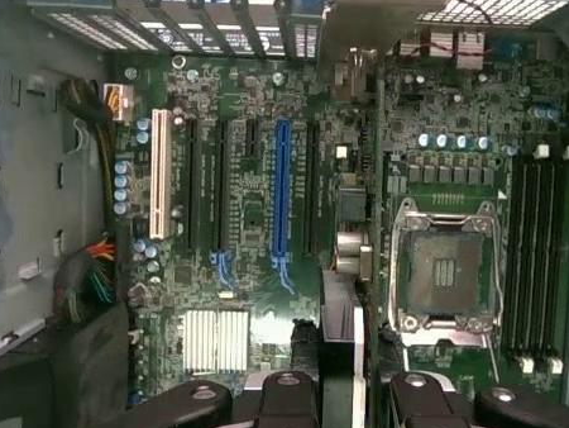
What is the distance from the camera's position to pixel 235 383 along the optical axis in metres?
0.36

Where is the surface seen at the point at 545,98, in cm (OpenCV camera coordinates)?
(18.2, -8.1, 33.1)

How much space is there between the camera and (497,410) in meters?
0.10

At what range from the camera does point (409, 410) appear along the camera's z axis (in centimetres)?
9.5

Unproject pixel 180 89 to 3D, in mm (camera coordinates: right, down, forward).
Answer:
(-71, -85, 342)

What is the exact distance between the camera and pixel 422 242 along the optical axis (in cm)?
34.2

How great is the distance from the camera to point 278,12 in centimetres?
22.9

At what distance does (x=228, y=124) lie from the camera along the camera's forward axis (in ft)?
1.10

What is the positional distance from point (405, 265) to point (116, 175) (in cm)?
20.8

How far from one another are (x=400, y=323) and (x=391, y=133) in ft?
0.43

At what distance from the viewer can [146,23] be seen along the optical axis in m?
0.26

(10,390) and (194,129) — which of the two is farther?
(194,129)

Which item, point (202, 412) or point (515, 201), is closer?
point (202, 412)

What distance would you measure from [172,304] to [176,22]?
192mm

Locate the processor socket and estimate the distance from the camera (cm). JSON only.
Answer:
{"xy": [440, 271], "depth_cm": 34.5}

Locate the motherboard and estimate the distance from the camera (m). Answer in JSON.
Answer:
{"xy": [245, 220], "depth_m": 0.349}

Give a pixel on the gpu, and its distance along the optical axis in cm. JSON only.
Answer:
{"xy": [342, 334], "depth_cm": 13.3}

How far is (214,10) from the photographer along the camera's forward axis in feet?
0.77

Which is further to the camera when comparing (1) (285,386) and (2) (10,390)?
(2) (10,390)

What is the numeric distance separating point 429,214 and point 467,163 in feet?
0.15
